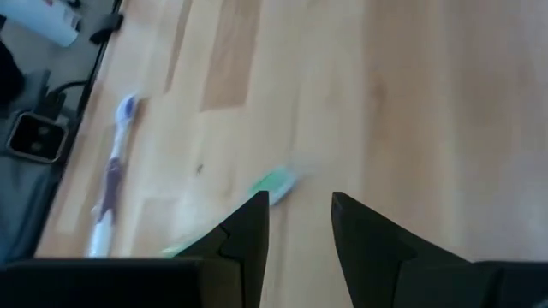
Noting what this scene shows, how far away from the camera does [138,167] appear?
0.247 m

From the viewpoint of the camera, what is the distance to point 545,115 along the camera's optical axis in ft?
0.407

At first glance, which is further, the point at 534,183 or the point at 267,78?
the point at 267,78

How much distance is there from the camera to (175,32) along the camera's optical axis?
28.7 centimetres

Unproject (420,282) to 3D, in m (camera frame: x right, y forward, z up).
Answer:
(0.027, 0.050, -0.023)

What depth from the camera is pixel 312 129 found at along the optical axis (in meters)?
0.177

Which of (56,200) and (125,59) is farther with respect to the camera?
(125,59)

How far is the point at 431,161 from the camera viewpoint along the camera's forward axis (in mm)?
140

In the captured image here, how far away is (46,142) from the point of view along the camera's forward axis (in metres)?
0.289

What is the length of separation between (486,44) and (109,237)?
29.4 centimetres

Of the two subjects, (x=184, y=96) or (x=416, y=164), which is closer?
(x=416, y=164)

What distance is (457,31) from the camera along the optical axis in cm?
15.4

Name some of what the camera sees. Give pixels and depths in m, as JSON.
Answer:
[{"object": "green toothbrush", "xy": [272, 181], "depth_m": 0.168}]

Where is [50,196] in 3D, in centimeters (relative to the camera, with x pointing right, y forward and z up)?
(-24.5, 30.1, -4.5)

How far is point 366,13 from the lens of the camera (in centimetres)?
18.6

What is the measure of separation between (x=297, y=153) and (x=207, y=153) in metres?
0.075

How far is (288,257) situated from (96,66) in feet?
1.139

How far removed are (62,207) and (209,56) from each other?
21.6 cm
